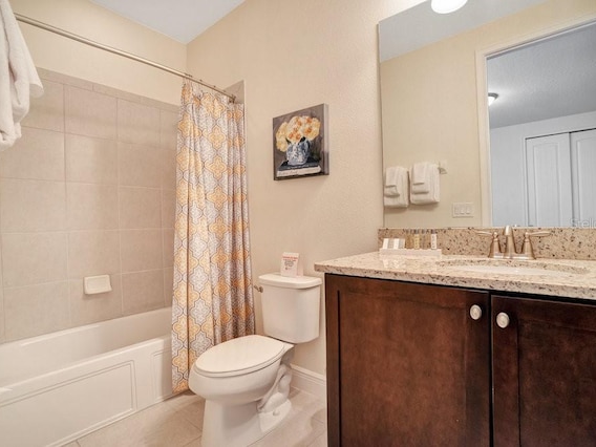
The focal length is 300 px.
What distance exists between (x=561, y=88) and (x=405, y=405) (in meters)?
1.24

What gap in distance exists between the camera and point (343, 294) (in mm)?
1073

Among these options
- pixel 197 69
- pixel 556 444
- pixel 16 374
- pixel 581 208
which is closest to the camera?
pixel 556 444

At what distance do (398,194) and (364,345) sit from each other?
0.79 m

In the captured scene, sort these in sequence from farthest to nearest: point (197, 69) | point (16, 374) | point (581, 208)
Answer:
1. point (197, 69)
2. point (16, 374)
3. point (581, 208)

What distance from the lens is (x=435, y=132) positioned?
4.60 feet

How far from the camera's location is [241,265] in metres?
2.14

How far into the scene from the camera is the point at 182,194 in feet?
6.10

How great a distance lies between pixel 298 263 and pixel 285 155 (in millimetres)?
700

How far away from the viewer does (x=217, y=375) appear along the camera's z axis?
1.32 meters

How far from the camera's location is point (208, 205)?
1993 millimetres

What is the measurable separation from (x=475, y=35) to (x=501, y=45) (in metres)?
0.12

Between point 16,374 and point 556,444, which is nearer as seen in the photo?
point 556,444

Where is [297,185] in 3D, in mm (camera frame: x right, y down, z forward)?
(-3, -246, 1949)

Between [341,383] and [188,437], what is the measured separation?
0.98 m

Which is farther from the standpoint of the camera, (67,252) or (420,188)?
(67,252)

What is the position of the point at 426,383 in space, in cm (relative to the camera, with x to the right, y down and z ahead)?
(37, 47, 88)

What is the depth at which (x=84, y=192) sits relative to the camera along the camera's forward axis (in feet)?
6.79

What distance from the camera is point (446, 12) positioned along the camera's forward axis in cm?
137

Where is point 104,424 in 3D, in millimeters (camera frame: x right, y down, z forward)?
(-1018, 1056, 1595)

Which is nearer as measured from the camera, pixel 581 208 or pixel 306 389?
pixel 581 208

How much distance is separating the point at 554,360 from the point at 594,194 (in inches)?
28.2

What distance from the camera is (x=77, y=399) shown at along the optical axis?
1510 millimetres
